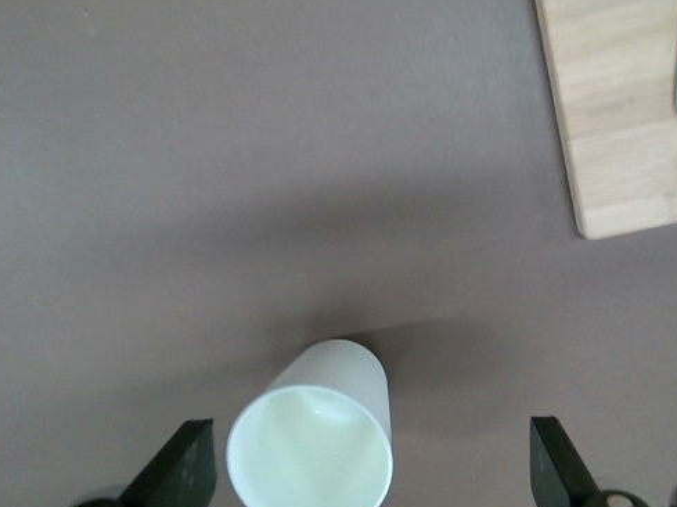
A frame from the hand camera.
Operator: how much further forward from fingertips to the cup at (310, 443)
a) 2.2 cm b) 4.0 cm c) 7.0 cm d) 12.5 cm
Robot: d
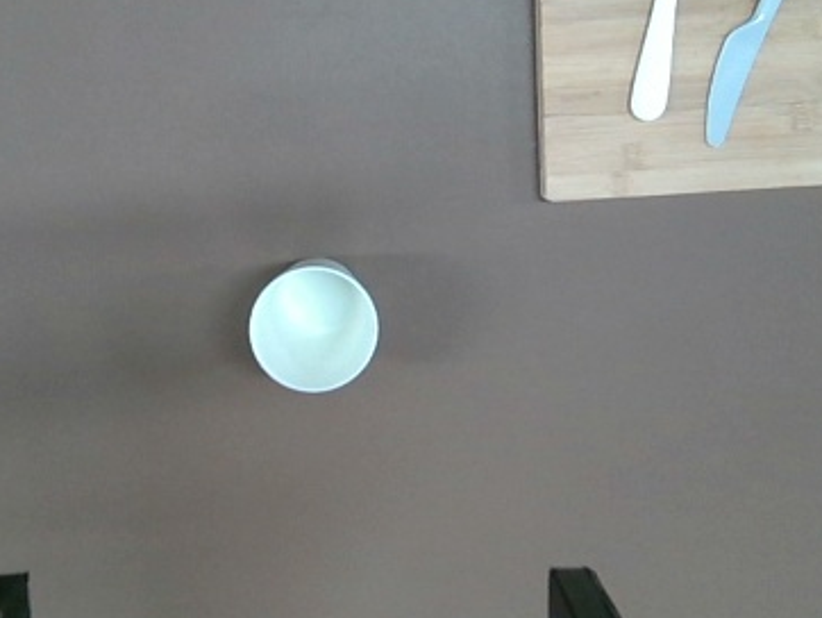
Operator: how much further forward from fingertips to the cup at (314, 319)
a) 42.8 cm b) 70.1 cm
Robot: a
